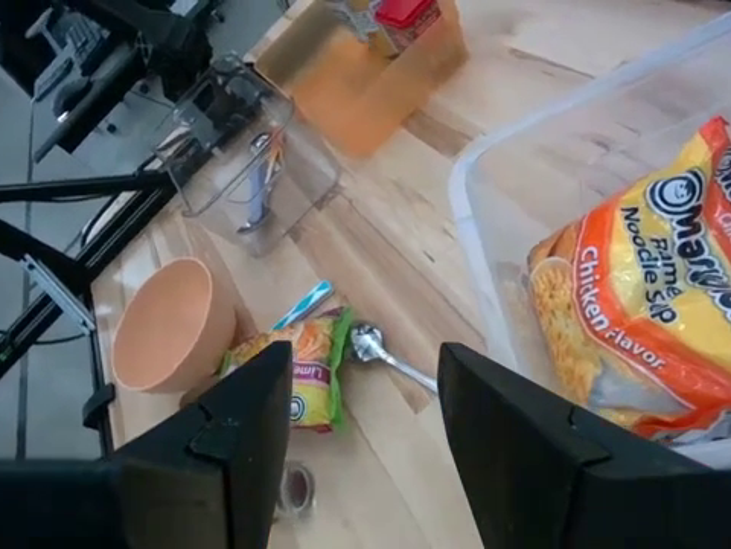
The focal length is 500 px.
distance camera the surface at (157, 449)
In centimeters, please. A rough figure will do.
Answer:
6 cm
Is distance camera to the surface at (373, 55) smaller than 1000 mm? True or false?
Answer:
true
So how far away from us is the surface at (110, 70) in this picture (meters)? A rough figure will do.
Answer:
1.10 m
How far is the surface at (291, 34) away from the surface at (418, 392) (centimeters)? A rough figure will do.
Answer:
55 cm
